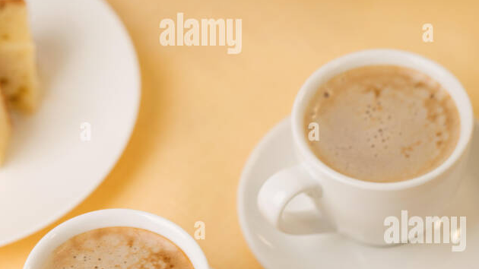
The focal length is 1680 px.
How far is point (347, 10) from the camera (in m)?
0.956
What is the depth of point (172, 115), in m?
0.904
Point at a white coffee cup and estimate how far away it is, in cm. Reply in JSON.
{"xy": [363, 195], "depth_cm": 78.4}
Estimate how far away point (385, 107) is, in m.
0.821
